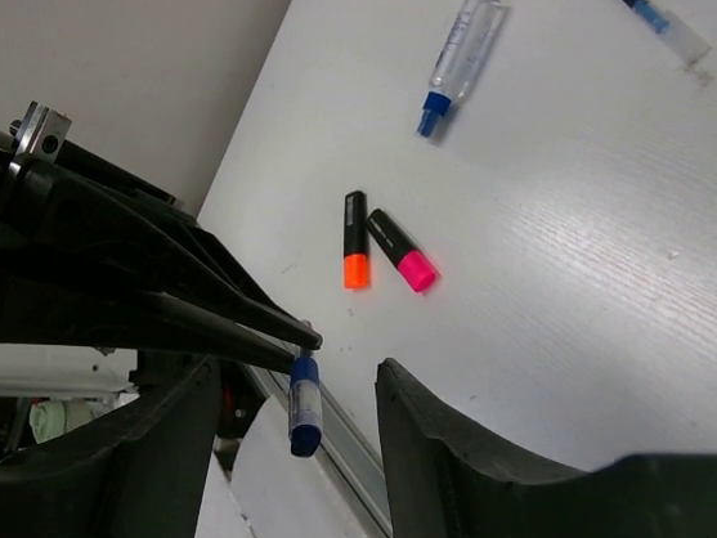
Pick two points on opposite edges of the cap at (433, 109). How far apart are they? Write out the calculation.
True span ≈ 3.9 cm
Endpoints: (421, 135), (441, 95)
Apparent span = √((441 − 421)² + (135 − 95)²) = 45 px
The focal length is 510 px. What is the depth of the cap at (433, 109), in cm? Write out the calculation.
Depth = focal length × true span / apparent span = 510 × 3.9 / 45 = 44.2 cm
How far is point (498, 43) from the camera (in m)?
0.446
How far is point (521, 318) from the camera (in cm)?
39.6
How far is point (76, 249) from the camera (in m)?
0.157
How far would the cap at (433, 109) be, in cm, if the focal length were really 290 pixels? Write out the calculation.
Depth = focal length × true span / apparent span = 290 × 3.9 / 45 = 25.1 cm
